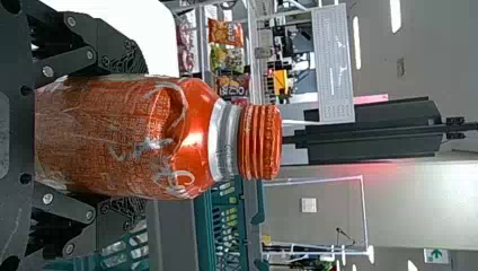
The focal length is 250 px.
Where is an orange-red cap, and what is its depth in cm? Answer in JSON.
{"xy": [259, 137], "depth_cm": 12.5}
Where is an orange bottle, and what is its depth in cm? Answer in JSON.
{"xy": [141, 136], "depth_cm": 11.8}
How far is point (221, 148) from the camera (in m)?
0.13
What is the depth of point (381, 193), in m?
2.02
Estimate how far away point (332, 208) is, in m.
2.12
